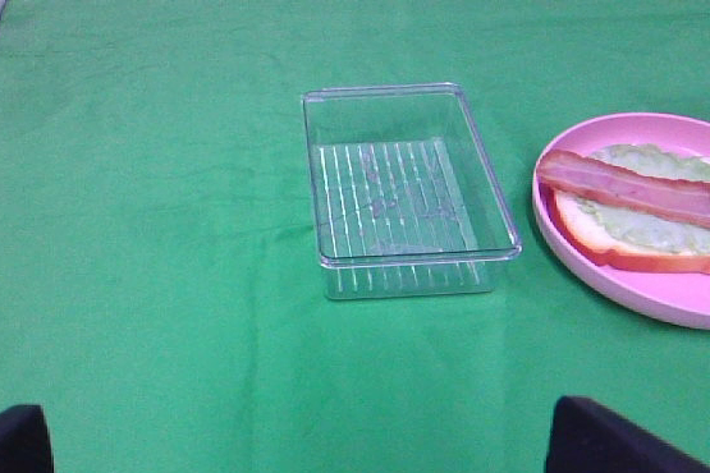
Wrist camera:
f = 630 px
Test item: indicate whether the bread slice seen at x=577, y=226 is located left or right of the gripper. right
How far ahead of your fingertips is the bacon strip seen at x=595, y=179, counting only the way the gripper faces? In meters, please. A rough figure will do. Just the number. 0.37
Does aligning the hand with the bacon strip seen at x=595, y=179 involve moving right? yes
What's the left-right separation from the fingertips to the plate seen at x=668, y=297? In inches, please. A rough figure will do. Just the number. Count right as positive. 10
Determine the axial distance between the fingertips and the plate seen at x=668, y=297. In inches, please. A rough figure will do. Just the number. 12
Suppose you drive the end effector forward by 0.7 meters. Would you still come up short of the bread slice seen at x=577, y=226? no
